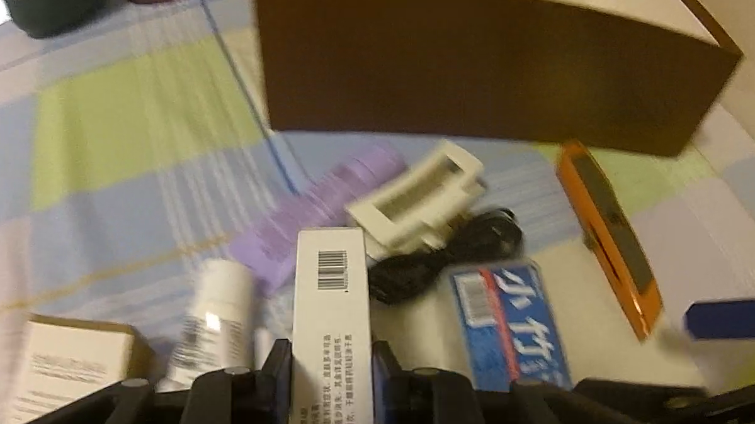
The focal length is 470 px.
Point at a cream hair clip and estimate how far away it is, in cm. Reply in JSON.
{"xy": [419, 200], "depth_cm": 25.5}
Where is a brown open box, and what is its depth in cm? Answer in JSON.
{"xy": [491, 25], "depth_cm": 23.4}
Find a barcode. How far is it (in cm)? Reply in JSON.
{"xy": [333, 270], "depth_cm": 16.5}
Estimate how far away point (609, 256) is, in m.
0.251
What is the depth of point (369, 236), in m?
0.247
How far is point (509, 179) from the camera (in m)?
0.297
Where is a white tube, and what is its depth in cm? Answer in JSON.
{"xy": [213, 315], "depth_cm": 21.7}
